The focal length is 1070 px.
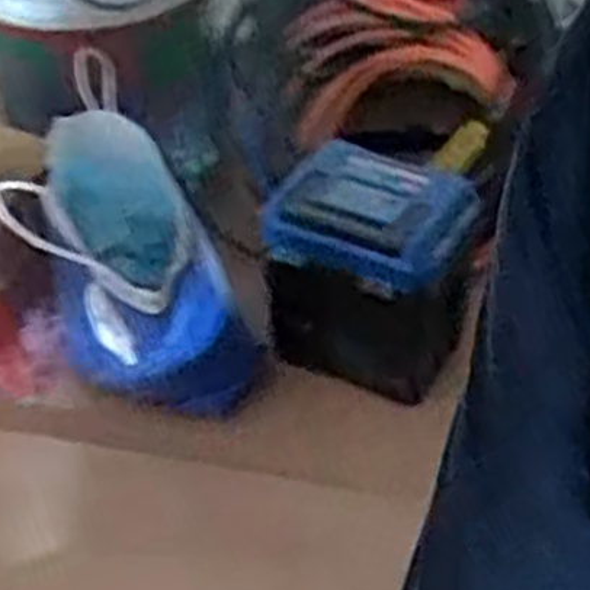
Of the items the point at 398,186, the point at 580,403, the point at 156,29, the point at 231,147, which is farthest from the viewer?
the point at 231,147

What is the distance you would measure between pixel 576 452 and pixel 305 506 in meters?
0.790

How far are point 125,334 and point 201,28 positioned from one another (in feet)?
1.590

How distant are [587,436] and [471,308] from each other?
95.6 cm

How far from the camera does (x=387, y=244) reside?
1.044 meters

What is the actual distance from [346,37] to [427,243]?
1.631 feet

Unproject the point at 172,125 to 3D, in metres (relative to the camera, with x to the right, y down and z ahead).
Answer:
(-0.152, -0.210, 1.358)

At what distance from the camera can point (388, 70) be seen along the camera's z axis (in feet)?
4.612

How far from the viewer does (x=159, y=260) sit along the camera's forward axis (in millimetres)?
1057

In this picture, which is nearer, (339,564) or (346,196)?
(339,564)

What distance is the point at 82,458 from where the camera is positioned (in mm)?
1083

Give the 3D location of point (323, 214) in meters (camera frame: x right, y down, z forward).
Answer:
(0.029, -0.081, 1.083)

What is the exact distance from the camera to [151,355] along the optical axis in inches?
39.84

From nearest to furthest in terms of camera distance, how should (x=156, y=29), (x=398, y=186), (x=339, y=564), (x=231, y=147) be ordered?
(x=339, y=564) → (x=398, y=186) → (x=156, y=29) → (x=231, y=147)

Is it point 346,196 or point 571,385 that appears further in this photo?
point 346,196

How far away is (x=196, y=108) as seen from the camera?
138.8 centimetres

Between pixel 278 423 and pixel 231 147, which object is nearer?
pixel 278 423

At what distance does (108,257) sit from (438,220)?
32.0cm

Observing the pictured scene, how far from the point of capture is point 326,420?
1127mm

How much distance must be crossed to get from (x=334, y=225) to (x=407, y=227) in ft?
0.238

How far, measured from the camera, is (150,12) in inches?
49.27

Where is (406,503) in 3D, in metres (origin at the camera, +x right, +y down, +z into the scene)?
(0.104, 0.196, 0.989)

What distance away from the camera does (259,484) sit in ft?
3.487
